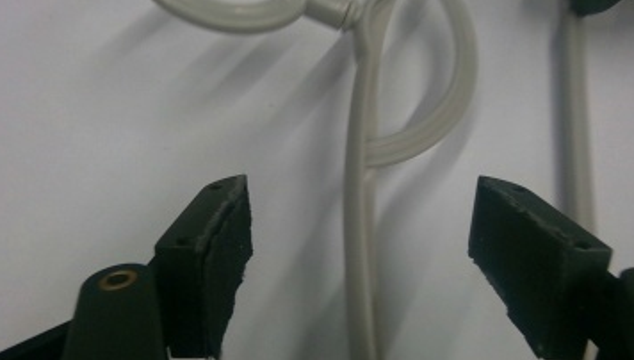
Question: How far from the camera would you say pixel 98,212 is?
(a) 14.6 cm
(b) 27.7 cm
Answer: (a)

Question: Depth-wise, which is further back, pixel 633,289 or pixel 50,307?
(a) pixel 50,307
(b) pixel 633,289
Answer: (a)

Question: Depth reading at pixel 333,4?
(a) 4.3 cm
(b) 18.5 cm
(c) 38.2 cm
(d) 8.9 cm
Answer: (b)

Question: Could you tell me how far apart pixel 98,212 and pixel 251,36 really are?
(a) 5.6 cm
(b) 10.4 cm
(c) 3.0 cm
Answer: (b)

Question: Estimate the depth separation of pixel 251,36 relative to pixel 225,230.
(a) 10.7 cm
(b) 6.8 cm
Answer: (a)

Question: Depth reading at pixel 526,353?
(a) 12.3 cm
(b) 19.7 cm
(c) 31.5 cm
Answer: (a)

